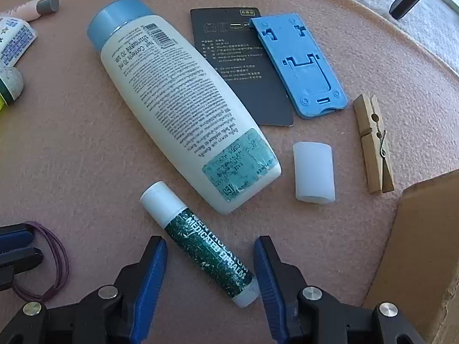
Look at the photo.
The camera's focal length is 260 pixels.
The green lip balm tube or the white lotion bottle, which is larger in reality?
Options: the white lotion bottle | the green lip balm tube

the white lotion bottle

in the photo, does the green lip balm tube have to go down or up to get to the white lotion bottle?
Options: up | down

up

